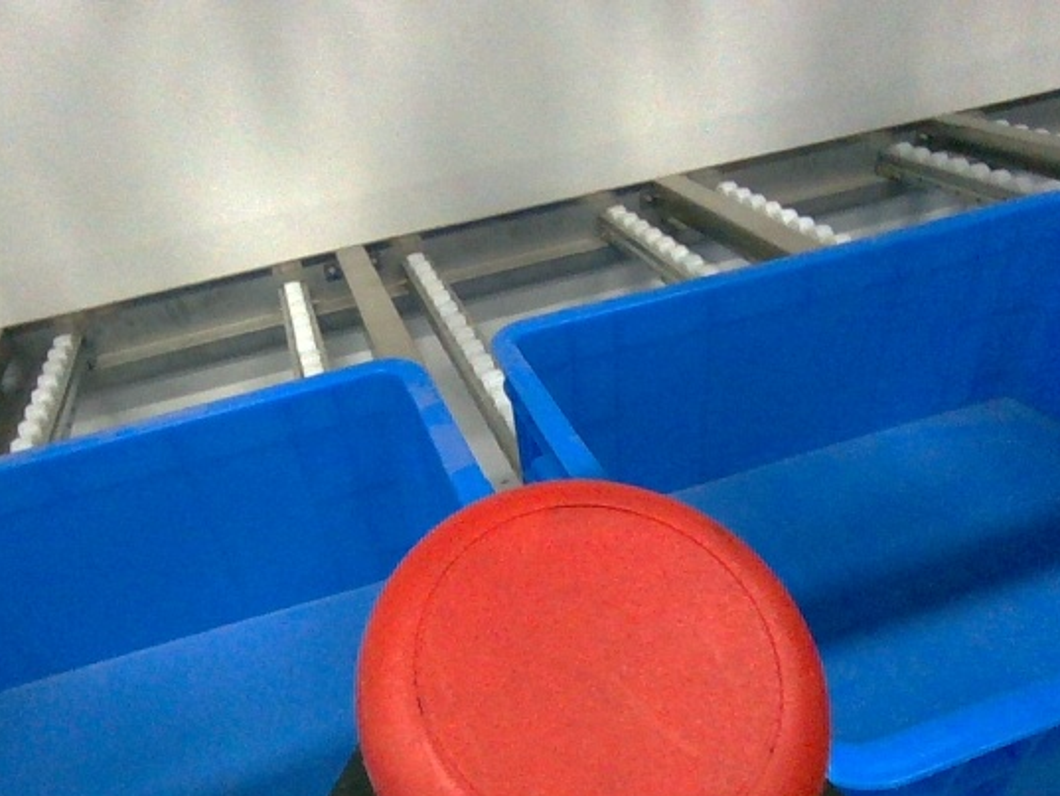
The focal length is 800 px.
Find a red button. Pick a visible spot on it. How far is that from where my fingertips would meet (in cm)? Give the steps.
Where the fingertips would meet: at (547, 669), depth ≈ 10.0 cm
Red button: at (595, 714), depth ≈ 6.0 cm
Ahead = object depth - fingertip depth = 6.0 - 10.0 = -4.0 cm
Right of the fingertips ≈ 0.0 cm
Down from the fingertips ≈ -0.6 cm
Total distance = √(ahead² + right² + down²) = √((-4.0)² + 0.0² + (-0.6)²) = 4.0 cm
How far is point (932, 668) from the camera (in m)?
0.441
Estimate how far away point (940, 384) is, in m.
0.584
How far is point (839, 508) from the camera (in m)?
0.540
